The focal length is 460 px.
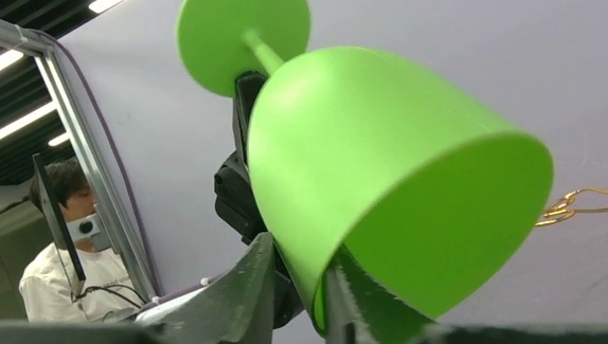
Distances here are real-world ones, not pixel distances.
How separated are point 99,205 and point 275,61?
695 mm

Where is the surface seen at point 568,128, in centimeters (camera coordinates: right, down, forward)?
(41.4, -6.8, 71.8)

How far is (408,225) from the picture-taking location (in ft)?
0.622

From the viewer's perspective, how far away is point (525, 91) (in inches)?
28.66

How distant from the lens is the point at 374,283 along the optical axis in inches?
3.89

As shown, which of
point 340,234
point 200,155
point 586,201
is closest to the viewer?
point 340,234

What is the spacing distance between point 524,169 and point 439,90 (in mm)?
44

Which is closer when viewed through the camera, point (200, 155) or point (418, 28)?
point (418, 28)

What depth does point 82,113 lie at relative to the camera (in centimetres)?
86.5

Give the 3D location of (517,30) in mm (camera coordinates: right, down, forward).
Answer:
(337, -224, 730)

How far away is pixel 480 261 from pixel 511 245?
0.54 inches

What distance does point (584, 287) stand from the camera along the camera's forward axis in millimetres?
715

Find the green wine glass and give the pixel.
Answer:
(375,166)

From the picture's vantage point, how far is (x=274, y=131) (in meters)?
0.164

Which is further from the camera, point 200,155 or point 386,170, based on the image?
point 200,155

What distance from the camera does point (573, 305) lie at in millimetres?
717

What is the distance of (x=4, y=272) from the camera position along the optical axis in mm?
4771

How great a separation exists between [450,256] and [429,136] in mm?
78
